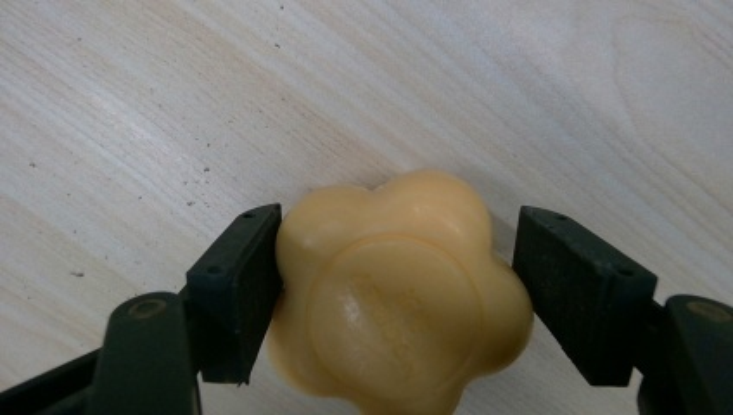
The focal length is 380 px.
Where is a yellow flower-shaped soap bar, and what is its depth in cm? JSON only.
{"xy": [403, 317], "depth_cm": 7.3}
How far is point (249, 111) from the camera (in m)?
0.111
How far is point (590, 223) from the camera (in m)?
0.112
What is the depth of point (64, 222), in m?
0.118
